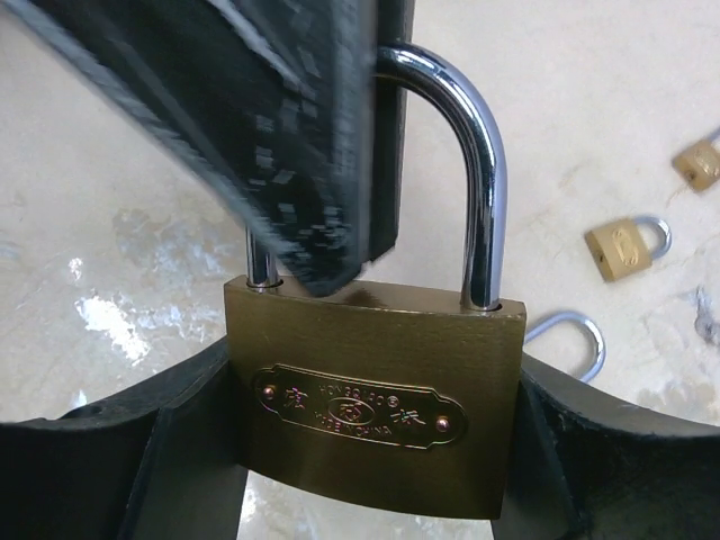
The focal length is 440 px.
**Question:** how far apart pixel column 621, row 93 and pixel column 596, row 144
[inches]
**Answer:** 2.0

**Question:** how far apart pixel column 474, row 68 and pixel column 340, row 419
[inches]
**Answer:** 11.6

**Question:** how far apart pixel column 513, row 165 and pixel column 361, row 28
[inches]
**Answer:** 10.4

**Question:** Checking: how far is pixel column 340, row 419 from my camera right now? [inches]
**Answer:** 4.0

